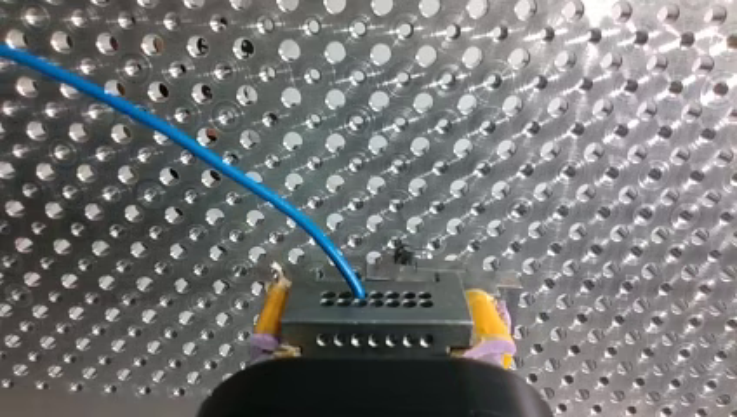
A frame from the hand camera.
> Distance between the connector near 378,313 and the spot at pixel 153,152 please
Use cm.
18.1 cm
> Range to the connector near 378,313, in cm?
11.4 cm
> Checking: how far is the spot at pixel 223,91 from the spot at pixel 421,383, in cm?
19.5 cm
